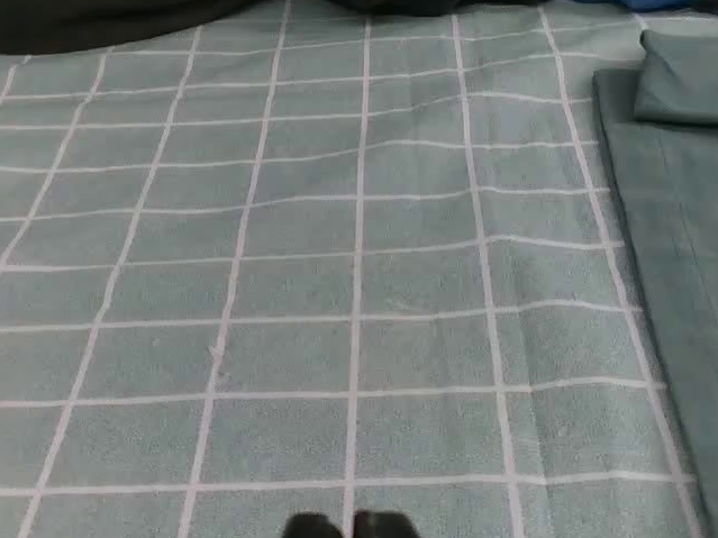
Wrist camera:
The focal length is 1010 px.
<question>How far into the scene is pixel (619, 2), counting from the camera?</question>
<answer>about 57.4 cm</answer>
<question>How far back from the lens is pixel (175, 128)?</question>
<answer>about 48.5 cm</answer>
<question>Find the depth of pixel (439, 423).</question>
<answer>about 31.2 cm</answer>
<question>Okay, pixel (43, 116) versus pixel (501, 254): which one's closer to the camera?</question>
<answer>pixel (501, 254)</answer>
